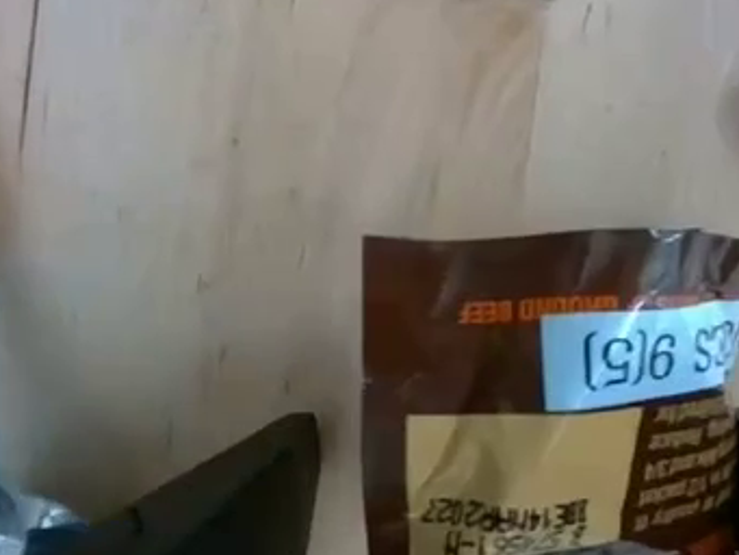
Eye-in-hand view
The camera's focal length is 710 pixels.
- Which way does the brown foil pouch at x=562, y=512 travel if it's shoved inward, toward the photo's middle, left or right?
[A] right
[B] left
- [B] left
- To get the brown foil pouch at x=562, y=512 more centred, should the arm rotate the camera a bit left?
[A] yes
[B] no
- [B] no
